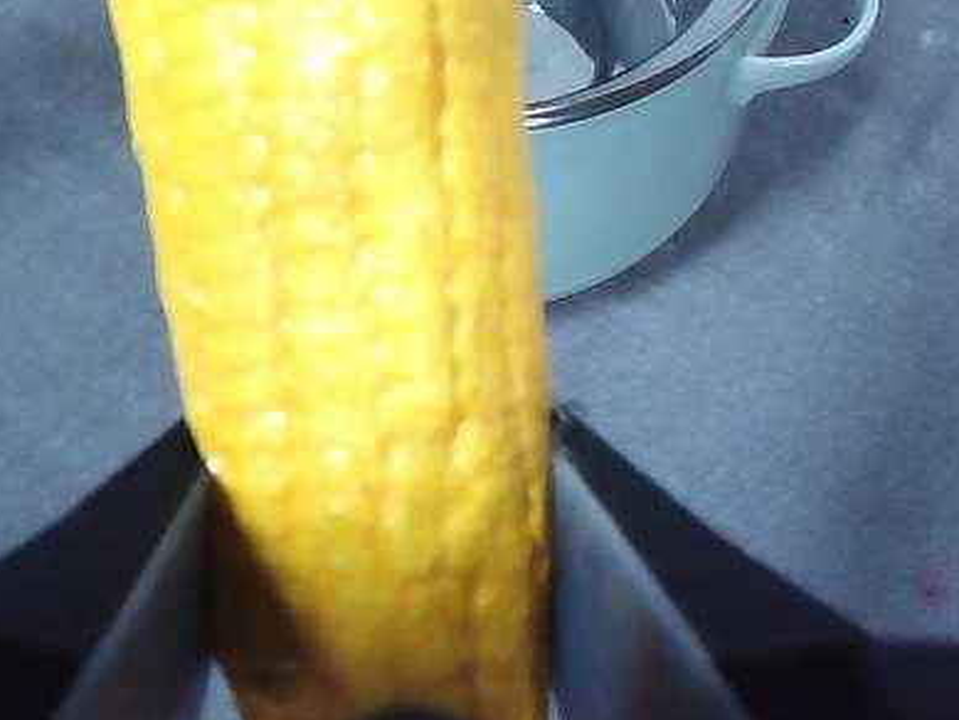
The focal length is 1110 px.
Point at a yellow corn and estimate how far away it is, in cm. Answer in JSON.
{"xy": [338, 191], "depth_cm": 9.7}
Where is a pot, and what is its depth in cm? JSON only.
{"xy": [684, 129], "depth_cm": 38.0}
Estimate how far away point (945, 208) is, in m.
0.476
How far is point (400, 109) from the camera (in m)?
0.097
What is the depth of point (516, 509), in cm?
10.6
